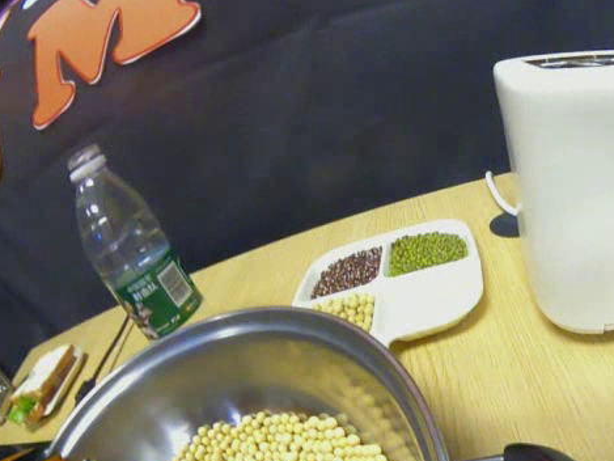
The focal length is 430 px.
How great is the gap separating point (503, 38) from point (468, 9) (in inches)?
2.72

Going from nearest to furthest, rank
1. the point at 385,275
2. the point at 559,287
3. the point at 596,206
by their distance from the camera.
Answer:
1. the point at 596,206
2. the point at 559,287
3. the point at 385,275

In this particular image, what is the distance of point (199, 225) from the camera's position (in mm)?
647

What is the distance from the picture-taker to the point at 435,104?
20.98 inches

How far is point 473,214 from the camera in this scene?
38.7 centimetres

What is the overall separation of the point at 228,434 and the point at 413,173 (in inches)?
18.32

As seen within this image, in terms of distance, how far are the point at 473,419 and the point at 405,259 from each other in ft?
0.58

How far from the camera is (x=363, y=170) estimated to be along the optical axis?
23.10 inches

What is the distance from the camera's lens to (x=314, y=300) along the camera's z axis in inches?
13.23

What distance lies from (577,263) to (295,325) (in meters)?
0.14

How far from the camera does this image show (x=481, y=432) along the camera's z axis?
16.1cm

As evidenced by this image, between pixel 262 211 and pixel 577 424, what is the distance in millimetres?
542

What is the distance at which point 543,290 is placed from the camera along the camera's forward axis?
0.19 meters

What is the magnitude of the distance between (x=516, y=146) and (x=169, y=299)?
259 millimetres

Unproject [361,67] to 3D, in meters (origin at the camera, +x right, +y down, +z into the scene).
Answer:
(0.050, -0.246, 0.527)

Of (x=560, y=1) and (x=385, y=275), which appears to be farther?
(x=560, y=1)

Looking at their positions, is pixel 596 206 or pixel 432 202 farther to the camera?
pixel 432 202

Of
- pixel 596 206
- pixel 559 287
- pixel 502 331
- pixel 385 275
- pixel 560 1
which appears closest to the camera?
pixel 596 206

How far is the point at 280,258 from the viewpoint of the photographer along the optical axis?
48.8 cm

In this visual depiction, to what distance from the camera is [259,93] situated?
0.55 meters

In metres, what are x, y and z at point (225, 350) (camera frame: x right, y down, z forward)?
(-0.051, 0.073, 0.233)

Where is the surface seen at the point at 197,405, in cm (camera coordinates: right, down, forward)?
(-7.9, 11.3, 23.8)
